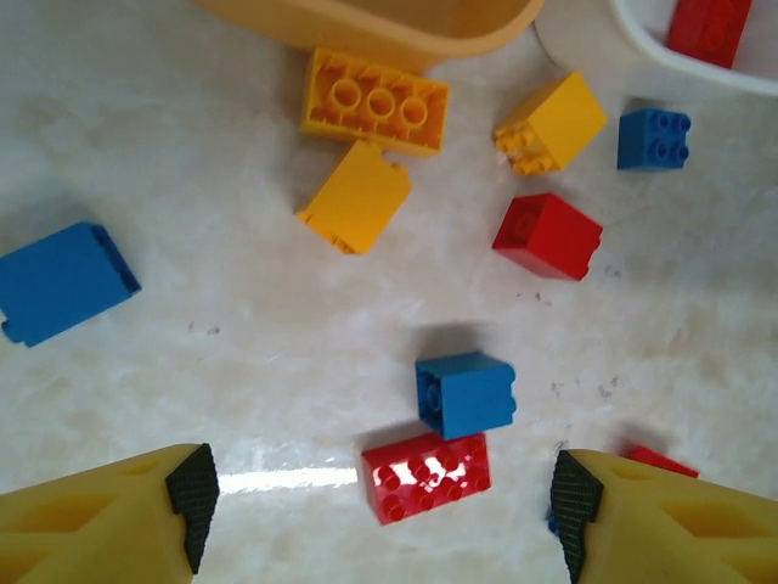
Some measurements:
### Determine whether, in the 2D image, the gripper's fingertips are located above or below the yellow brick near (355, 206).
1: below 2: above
1

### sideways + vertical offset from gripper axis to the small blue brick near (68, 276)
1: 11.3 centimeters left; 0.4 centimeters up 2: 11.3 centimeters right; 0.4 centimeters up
1

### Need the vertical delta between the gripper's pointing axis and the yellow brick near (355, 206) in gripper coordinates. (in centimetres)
1.7 centimeters up

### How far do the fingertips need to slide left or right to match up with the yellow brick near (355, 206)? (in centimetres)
1.3 centimeters left

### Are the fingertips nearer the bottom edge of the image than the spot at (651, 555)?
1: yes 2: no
2

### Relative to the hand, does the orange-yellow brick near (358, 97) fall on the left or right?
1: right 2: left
2

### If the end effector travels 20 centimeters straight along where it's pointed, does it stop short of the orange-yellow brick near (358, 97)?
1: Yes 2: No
2

